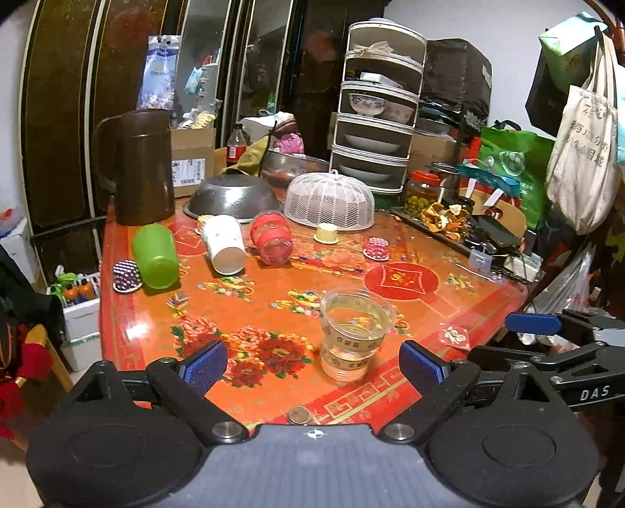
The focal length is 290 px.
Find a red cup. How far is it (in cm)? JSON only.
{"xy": [272, 237], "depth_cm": 43.8}
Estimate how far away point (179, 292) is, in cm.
37.8
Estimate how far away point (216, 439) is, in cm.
5.6
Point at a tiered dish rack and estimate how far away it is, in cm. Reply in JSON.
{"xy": [377, 117], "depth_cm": 69.6}
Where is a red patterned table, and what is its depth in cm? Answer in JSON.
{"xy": [402, 279], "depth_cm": 48.9}
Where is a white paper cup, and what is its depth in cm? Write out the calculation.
Pixel: (224, 244)
Opposite edges: (206, 248), (243, 240)
Apparent size = √((243 − 206)² + (248 − 240)²) = 38 px
Real size ≈ 5.6 cm
Distance = focal length × real size ÷ apparent size = 290 × 5.6 ÷ 38 = 42.7 cm
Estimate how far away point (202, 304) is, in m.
0.364
